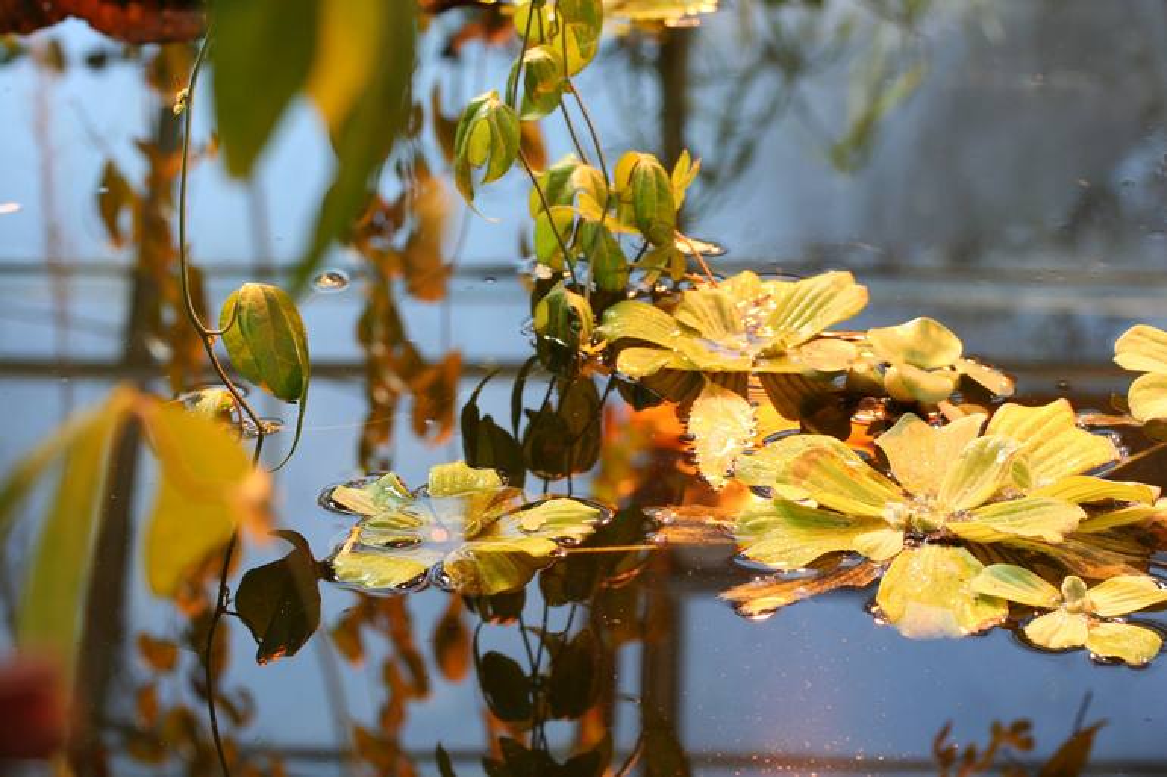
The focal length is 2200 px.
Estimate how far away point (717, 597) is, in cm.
71.6
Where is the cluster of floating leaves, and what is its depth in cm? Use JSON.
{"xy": [452, 532], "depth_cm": 73.9}
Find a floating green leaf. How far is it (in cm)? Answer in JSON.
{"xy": [937, 594], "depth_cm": 71.0}
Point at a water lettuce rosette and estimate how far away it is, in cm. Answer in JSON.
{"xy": [940, 506], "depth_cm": 74.5}
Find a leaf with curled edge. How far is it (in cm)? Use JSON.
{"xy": [796, 588], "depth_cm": 71.9}
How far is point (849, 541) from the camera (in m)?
0.732
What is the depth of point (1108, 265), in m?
0.961
